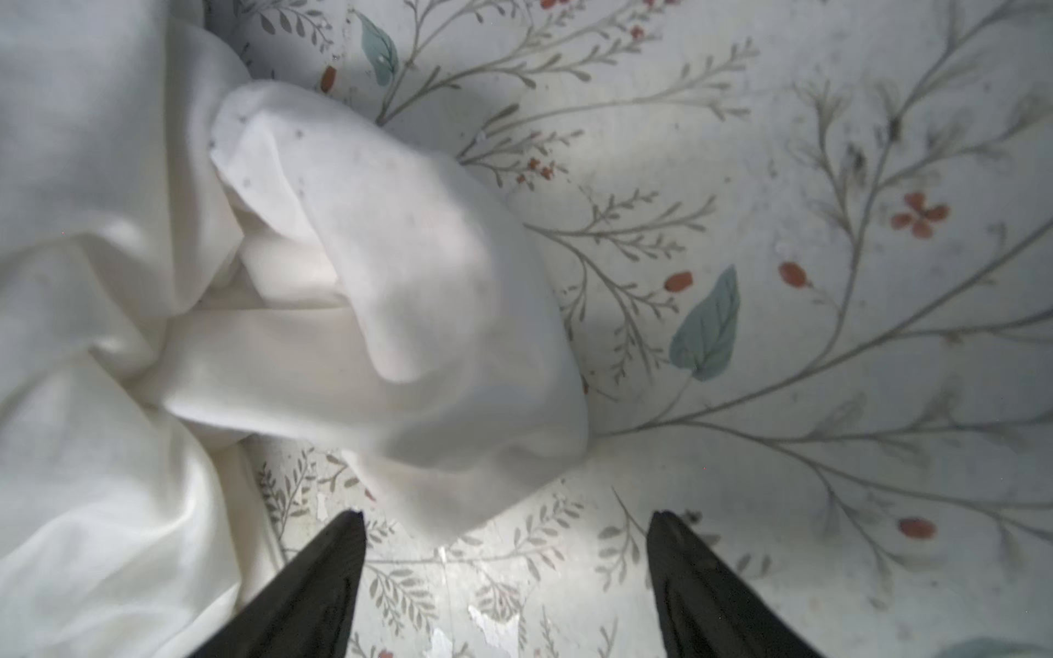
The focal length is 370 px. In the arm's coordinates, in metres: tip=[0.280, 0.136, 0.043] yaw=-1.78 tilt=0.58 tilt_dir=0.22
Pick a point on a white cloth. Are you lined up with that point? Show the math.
White cloth: at (89, 577)
Spot straight below the gripper: (525, 490)
Gap right in the image: about -0.122 m
Gap up in the image: about -0.020 m
Image right, in the arm's axes = (cos(yaw), sin(yaw)) = (cos(-1.78), sin(-1.78)) = (-0.208, -0.978)
Image up, in the arm's axes = (-sin(yaw), cos(yaw)) = (0.978, -0.208)
Move = gap right * image right + gap up * image up = -0.122 * (-0.208, -0.978) + (-0.020) * (0.978, -0.208) = (0.006, 0.123) m
Goal = tip + move = (0.280, 0.136) + (0.006, 0.123) = (0.286, 0.259) m
Length of the move = sqrt(0.006^2 + 0.123^2) = 0.123 m
Lined up (within 0.02 m)? 0.123 >= 0.02, so no
